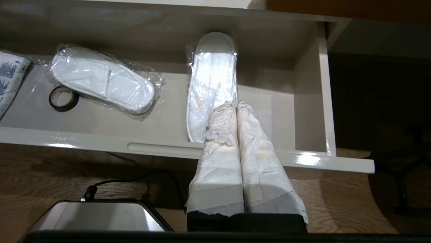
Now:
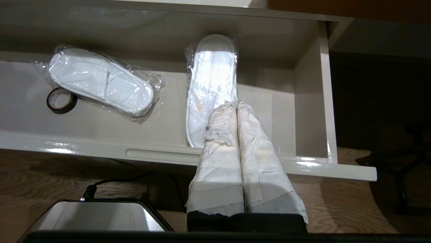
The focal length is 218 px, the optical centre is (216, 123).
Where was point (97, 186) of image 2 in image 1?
[98, 187]
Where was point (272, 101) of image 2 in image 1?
[271, 101]
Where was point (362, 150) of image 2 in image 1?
[361, 150]
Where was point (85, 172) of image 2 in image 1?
[86, 171]
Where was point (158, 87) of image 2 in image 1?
[159, 85]
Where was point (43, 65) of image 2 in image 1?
[45, 64]
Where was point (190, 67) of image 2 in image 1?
[191, 65]
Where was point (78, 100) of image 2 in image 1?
[80, 98]
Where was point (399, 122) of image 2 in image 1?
[399, 120]
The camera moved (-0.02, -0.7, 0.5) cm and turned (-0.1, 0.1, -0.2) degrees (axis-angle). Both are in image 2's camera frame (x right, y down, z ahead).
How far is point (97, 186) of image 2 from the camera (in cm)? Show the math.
Same point in image 1: (98, 187)
Lens distortion: small
Without the rotation = (98, 187) rotated by (0.1, -0.1, 0.2) degrees = (97, 186)
Shift in x = 97 - 97 = 0 px, too small to triangulate
Depth by eye ~ 81.9 cm
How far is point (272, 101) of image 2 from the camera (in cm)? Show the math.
Same point in image 1: (271, 101)
Lens distortion: small
Without the rotation = (271, 101) rotated by (0.1, -0.1, 0.2) degrees = (271, 101)
Shift in x = 271 - 272 = -1 px, too small to triangulate
Depth by eye ~ 47.5 cm
